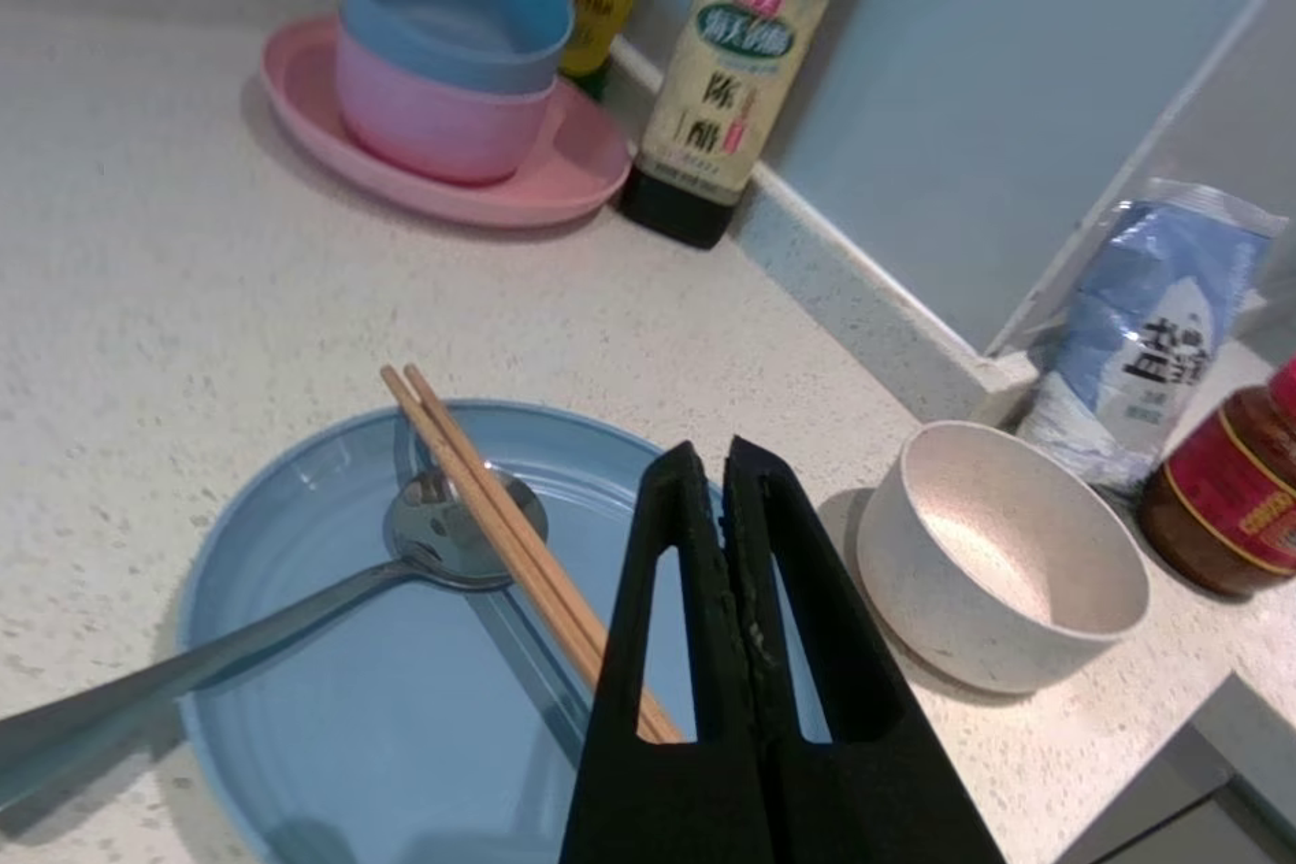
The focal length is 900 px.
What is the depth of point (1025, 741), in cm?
34.5
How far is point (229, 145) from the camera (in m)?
0.412
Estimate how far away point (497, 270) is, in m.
0.427
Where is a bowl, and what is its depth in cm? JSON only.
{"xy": [998, 556], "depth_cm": 40.3}
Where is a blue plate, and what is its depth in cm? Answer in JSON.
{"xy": [389, 741], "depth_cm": 24.4}
